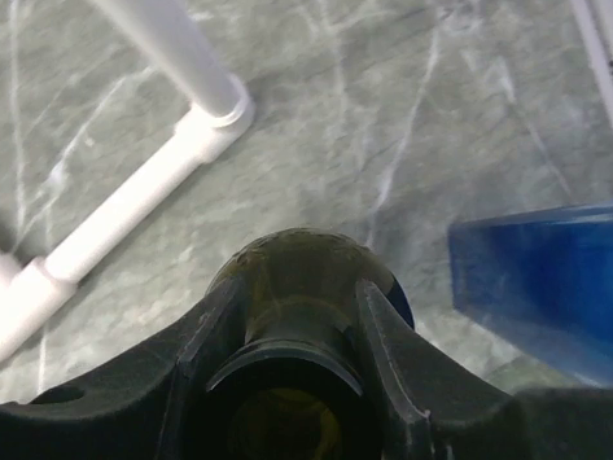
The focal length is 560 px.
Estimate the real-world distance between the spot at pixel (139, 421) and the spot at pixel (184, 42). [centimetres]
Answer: 18.5 cm
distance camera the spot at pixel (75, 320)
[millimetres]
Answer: 382 mm
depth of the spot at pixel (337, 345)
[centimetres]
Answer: 11.3 cm
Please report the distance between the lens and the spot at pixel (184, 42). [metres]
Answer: 0.223 m
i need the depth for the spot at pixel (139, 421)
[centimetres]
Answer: 6.9 cm
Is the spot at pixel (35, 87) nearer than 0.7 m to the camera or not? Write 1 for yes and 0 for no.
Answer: 1
